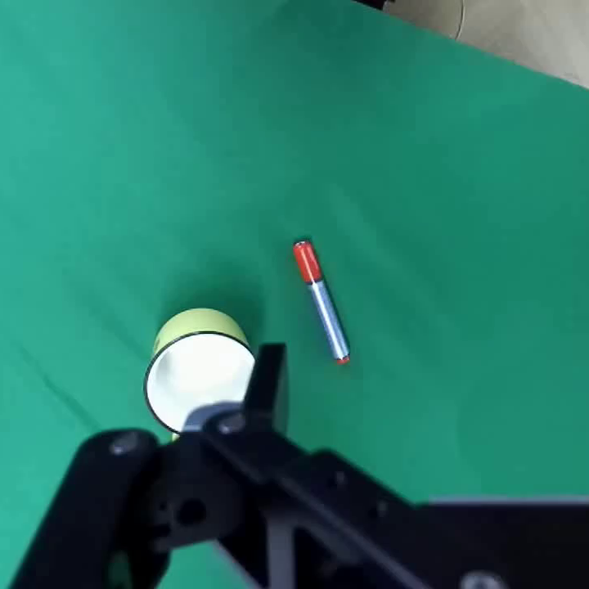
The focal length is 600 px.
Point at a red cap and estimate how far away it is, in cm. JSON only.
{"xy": [302, 248], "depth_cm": 55.7}
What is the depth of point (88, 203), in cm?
50.9
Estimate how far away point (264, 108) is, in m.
0.525
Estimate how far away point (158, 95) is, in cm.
50.0
